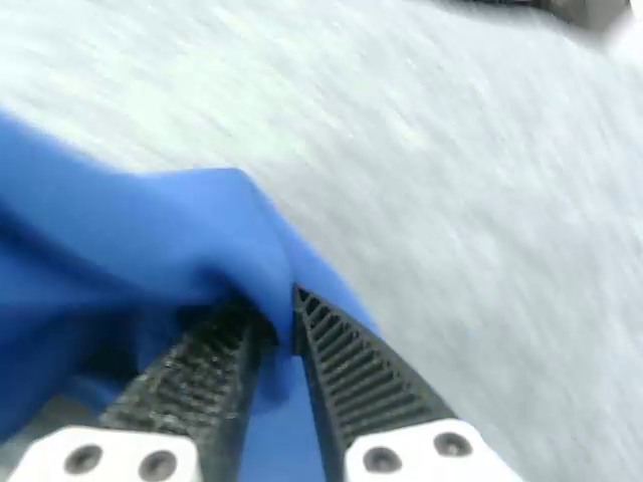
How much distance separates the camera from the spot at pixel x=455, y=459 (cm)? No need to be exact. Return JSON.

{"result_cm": 7}

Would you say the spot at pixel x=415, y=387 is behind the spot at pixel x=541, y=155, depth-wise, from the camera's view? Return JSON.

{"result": false}

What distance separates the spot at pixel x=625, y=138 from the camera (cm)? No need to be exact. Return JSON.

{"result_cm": 23}

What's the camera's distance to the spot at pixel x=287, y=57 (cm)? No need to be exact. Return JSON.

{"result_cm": 24}

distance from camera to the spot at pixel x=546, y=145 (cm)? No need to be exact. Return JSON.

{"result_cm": 23}

